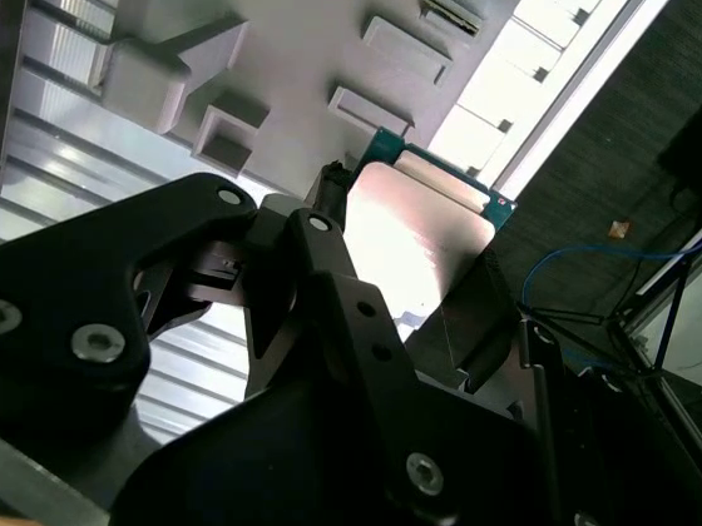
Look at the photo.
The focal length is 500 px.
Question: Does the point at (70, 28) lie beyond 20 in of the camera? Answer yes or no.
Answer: No.

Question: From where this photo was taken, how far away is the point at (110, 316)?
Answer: Maybe 7.0 cm.

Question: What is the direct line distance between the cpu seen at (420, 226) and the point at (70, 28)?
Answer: Looks like 29.0 cm.

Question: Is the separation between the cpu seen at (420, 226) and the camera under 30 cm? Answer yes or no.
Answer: Yes.

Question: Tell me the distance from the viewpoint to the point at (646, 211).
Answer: 124.6 cm.

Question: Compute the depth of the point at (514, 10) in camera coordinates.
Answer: It's 29.7 cm away.

